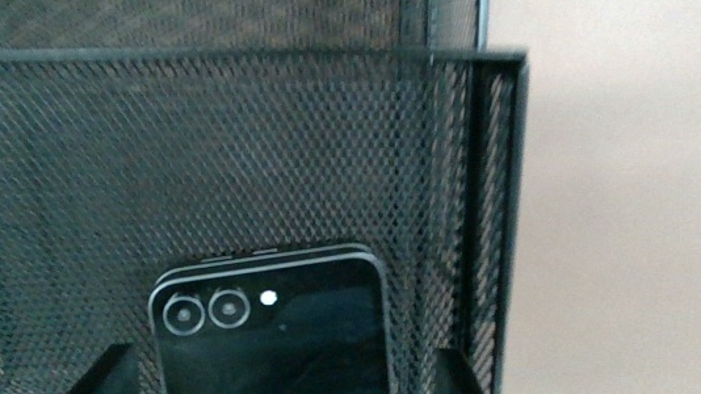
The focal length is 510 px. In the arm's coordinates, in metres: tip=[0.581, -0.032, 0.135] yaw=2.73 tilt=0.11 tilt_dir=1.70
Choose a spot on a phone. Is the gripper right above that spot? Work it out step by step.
Phone: pixel (273, 347)
Going straight down, the gripper lands at: (291, 358)
Error right in the image ≈ -0.005 m
Error up in the image ≈ 0.004 m
Image right, in the arm's axes = (cos(yaw), sin(yaw)) = (cos(2.73), sin(2.73)) = (-0.916, 0.400)
Image up, in the arm's axes = (-sin(yaw), cos(yaw)) = (-0.400, -0.916)
Move = error right × image right + error up × image up = -0.005 × (-0.916, 0.400) + 0.004 × (-0.400, -0.916) = (0.003, -0.006) m
New position = tip + move = (0.581, -0.032) + (0.003, -0.006) = (0.584, -0.038) m
Distance to move = √(0.003² + (-0.006)²) = 0.007 m
Lined up (within 0.02 m)? 0.007 < 0.02, so yes
